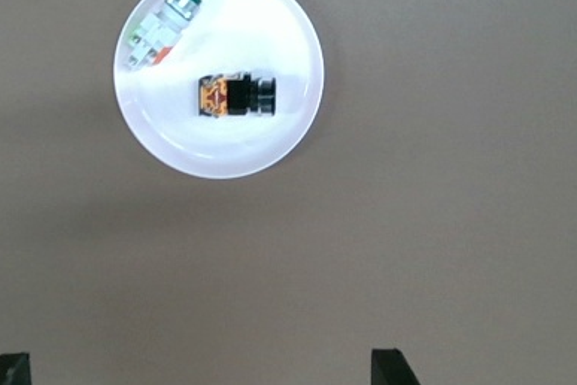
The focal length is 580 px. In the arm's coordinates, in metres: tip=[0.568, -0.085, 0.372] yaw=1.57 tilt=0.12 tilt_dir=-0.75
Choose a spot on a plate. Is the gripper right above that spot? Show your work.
Plate: pixel (281, 135)
Going straight down, the gripper lands at: (257, 133)
Offset right in the image ≈ 0.022 m
Offset up in the image ≈ -0.001 m
Image right, in the arm's axes = (cos(yaw), sin(yaw)) = (cos(1.57), sin(1.57)) = (0.001, 1.000)
Image up, in the arm's axes = (-sin(yaw), cos(yaw)) = (-1.000, 0.001)
Move = offset right · image right + offset up · image up = 0.022 · (0.001, 1.000) + (-0.001) · (-1.000, 0.001) = (0.001, 0.022) m
Goal = tip + move = (0.568, -0.085) + (0.001, 0.022) = (0.569, -0.063) m
Distance to move = √(0.001² + 0.022²) = 0.022 m
Lined up (within 0.02 m)? 0.022 ≥ 0.02, so no
